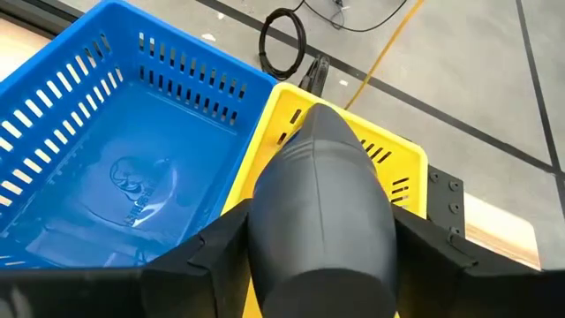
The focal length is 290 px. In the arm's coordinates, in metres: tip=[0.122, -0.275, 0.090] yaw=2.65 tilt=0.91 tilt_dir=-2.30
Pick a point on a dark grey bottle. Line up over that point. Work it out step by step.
Dark grey bottle: pixel (322, 208)
Spot straight below the gripper: (311, 209)
Error right in the picture ≈ -0.012 m (measured parallel to the ground, though from here the point appears right of the landing spot)
Error up in the picture ≈ -0.012 m
Picture right, in the arm's axes = (cos(yaw), sin(yaw)) = (cos(2.65), sin(2.65)) = (-0.882, 0.472)
Picture up, in the arm's axes = (-sin(yaw), cos(yaw)) = (-0.472, -0.882)
Move = error right × picture right + error up × picture up = -0.012 × (-0.882, 0.472) + (-0.012) × (-0.472, -0.882) = (0.016, 0.005) m
Goal = tip + move = (0.122, -0.275) + (0.016, 0.005) = (0.138, -0.270) m
Distance to move = √(0.016² + 0.005²) = 0.017 m
Lined up to begin with (within 0.02 m)? 0.017 < 0.02, so yes
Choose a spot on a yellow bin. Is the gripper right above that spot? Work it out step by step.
Yellow bin: pixel (402, 172)
Spot straight below the gripper: (311, 209)
Error right in the picture ≈ 0.090 m
Error up in the picture ≈ 0.054 m
Picture right, in the arm's axes = (cos(yaw), sin(yaw)) = (cos(2.65), sin(2.65)) = (-0.882, 0.472)
Picture up, in the arm's axes = (-sin(yaw), cos(yaw)) = (-0.472, -0.882)
Move = error right × picture right + error up × picture up = 0.090 × (-0.882, 0.472) + 0.054 × (-0.472, -0.882) = (-0.105, -0.005) m
Goal = tip + move = (0.122, -0.275) + (-0.105, -0.005) = (0.017, -0.280) m
Distance to move = √((-0.105)² + (-0.005)²) = 0.105 m
Lined up (within 0.02 m)? 0.105 ≥ 0.02, so no
